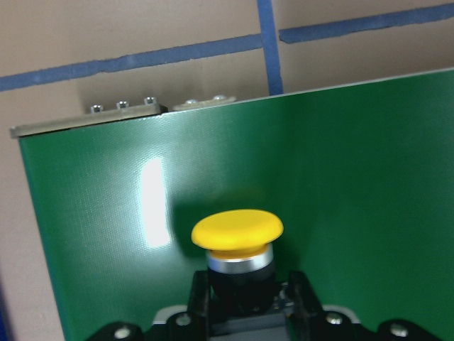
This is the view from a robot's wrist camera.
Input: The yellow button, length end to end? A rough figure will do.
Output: 4 centimetres
